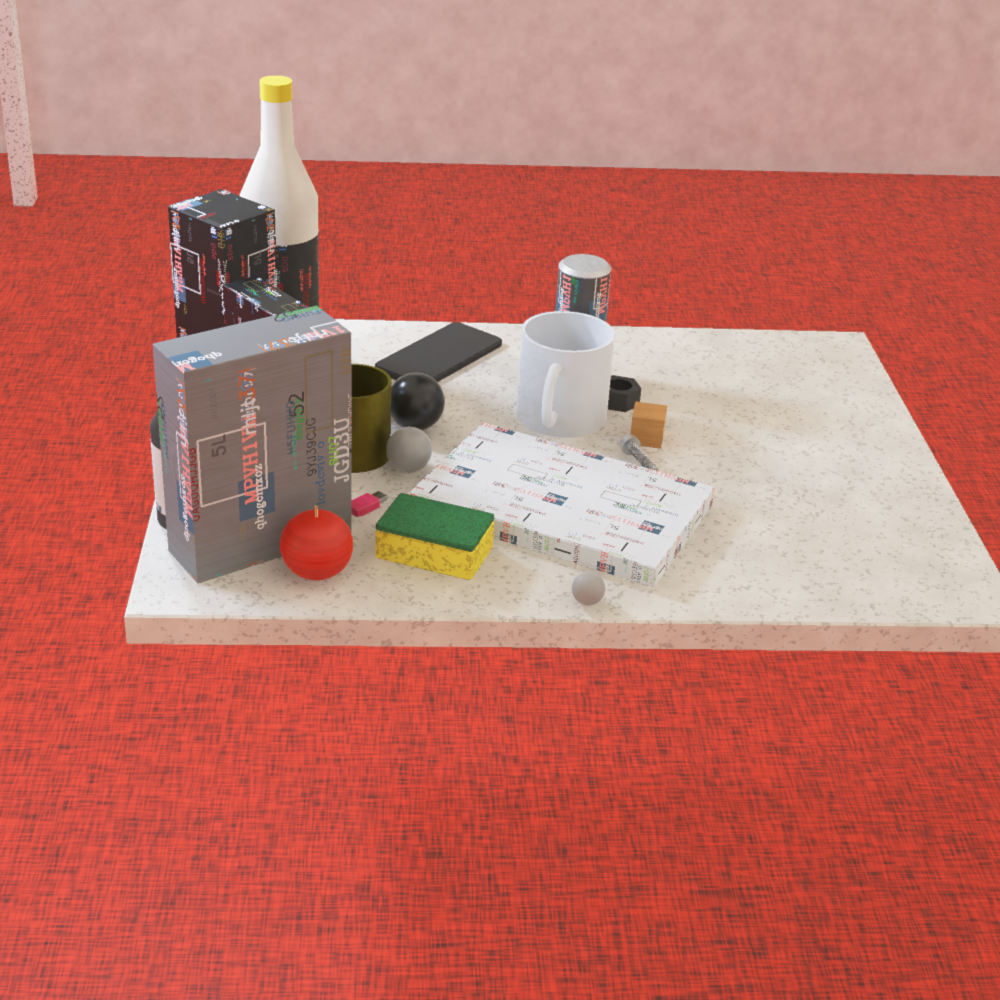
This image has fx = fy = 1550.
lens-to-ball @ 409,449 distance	1.43 m
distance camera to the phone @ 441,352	1.65 m
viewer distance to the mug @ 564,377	1.49 m
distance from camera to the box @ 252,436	1.25 m
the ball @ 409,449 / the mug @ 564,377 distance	0.17 m
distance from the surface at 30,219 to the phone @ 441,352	2.17 m
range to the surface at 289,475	1.29 m
